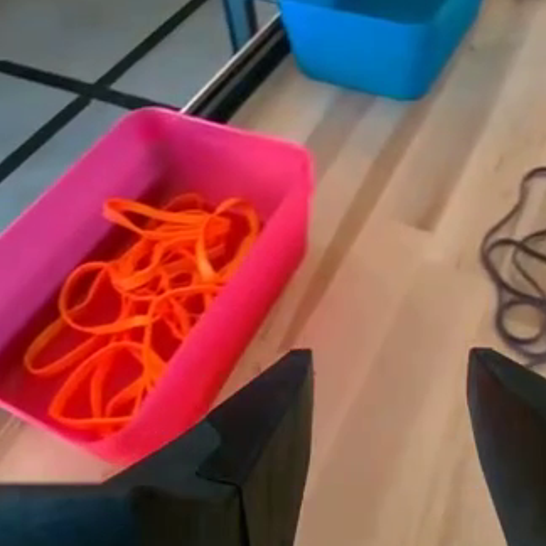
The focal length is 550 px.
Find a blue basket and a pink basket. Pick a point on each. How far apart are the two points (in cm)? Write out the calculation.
Blue basket: at (374, 24), depth ≈ 37.4 cm
Pink basket: at (165, 155), depth ≈ 34.9 cm
Gap in the image plane ≈ 16.6 cm
Depth gap = 37.4 - 34.9 = 2.5 cm
Total distance = √(gap in the image plane² + depth gap²) = √(16.6² + 2.5²) = 16.8 cm
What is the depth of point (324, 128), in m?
0.410
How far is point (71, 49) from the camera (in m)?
2.128
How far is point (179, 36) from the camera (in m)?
2.137
